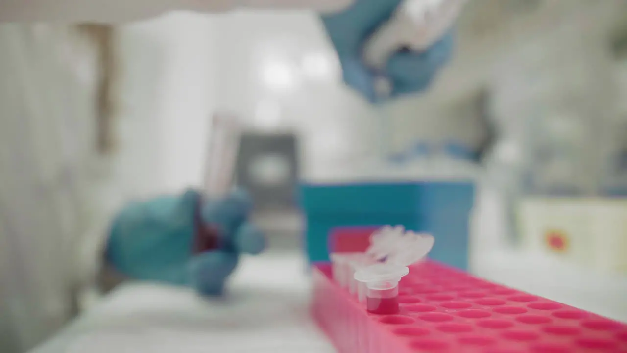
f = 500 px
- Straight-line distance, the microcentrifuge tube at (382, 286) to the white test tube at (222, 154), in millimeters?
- 175 mm
